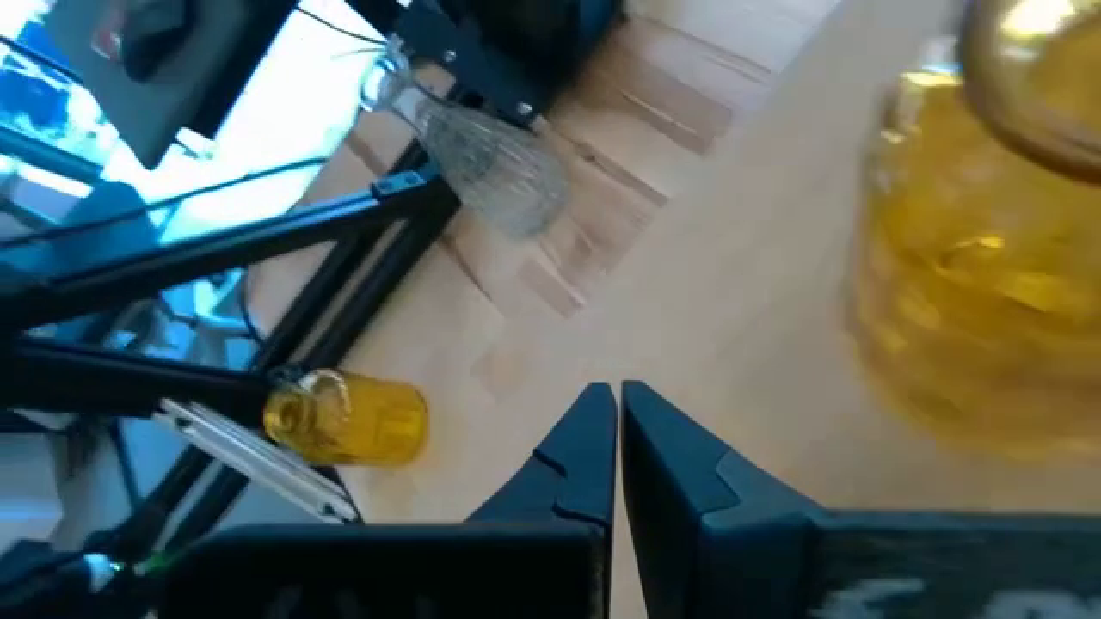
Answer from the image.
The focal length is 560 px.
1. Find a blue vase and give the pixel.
not found
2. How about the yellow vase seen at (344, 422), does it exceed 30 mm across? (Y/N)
Y
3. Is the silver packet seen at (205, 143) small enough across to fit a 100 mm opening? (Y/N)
not visible
